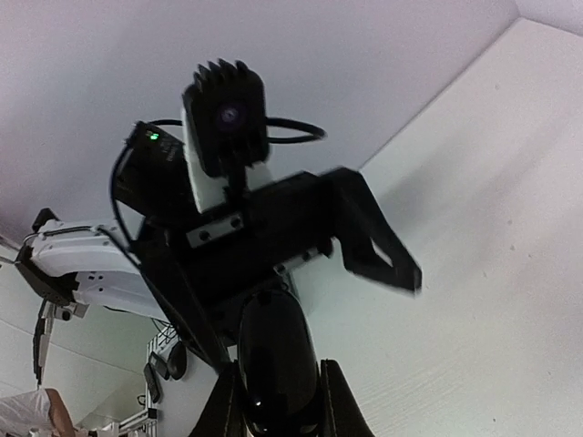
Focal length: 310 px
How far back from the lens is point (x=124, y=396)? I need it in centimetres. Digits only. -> 174.3
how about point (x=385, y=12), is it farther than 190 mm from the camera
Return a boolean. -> true
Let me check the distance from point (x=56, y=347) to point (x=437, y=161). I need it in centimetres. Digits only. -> 192.4
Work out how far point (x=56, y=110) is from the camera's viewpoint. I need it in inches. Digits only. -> 15.7
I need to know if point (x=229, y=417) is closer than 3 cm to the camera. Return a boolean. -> false
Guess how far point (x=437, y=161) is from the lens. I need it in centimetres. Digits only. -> 45.4
